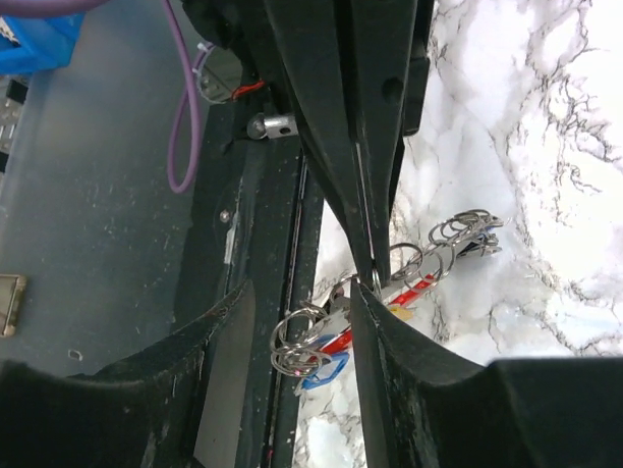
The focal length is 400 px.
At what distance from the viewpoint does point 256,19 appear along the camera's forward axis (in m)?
0.146

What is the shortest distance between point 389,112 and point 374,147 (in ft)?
0.045

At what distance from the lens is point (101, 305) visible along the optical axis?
46.1 cm

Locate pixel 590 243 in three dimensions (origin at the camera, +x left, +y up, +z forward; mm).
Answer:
(-198, -7, 277)

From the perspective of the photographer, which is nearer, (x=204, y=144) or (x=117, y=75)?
(x=204, y=144)

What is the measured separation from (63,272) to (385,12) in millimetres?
516

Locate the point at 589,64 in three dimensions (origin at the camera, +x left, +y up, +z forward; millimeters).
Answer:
(-218, 132, 307)

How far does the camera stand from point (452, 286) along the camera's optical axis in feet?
1.014

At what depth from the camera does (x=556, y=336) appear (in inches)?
10.71

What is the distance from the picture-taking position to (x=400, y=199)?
0.344 m

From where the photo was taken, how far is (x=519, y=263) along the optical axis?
0.962ft

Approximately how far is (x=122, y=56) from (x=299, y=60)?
1.750 feet

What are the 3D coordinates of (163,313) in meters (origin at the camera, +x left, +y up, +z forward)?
(0.155, -0.083, 0.419)

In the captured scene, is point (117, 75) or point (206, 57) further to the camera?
point (117, 75)

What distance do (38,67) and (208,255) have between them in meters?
0.452

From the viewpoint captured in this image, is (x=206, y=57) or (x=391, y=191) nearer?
(x=391, y=191)

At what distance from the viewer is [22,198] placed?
57.9 centimetres

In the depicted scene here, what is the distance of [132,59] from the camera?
55.1 centimetres

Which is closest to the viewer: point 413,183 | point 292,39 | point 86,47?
point 292,39

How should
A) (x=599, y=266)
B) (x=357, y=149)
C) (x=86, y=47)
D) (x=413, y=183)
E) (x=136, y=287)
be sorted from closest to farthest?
(x=357, y=149)
(x=599, y=266)
(x=413, y=183)
(x=136, y=287)
(x=86, y=47)

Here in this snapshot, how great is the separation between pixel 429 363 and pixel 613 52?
13.77 inches

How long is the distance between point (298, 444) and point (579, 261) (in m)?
0.259

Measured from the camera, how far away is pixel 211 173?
0.439 metres
